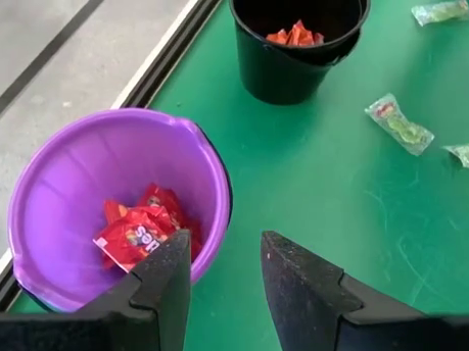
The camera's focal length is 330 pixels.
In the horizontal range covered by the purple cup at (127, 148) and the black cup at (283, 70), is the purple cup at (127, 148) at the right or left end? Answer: Left.
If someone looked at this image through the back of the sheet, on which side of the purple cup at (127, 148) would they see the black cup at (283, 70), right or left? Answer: Left.
